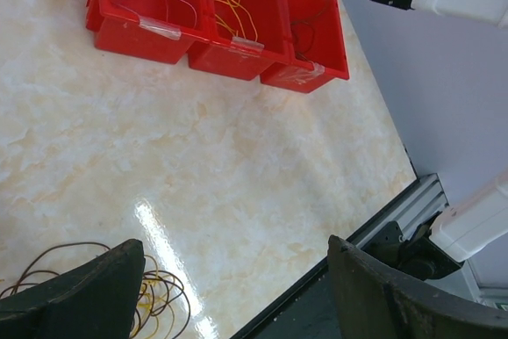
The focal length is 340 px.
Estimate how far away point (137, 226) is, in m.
0.388
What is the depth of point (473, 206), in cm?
40.1
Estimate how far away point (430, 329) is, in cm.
6.9
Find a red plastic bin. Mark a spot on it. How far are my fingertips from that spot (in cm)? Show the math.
Where the fingertips would meet: at (233, 246), depth ≈ 14.9 cm
Red plastic bin: at (153, 25), depth ≈ 34.6 cm
Ahead = object depth − fingertip depth = 34.6 − 14.9 = 19.7 cm
Right of the fingertips ≈ -8.0 cm
Down from the fingertips ≈ -19.9 cm
Total distance = √(ahead² + right² + down²) = √(19.7² + (-8.0)² + (-19.9)²) = 29.1 cm
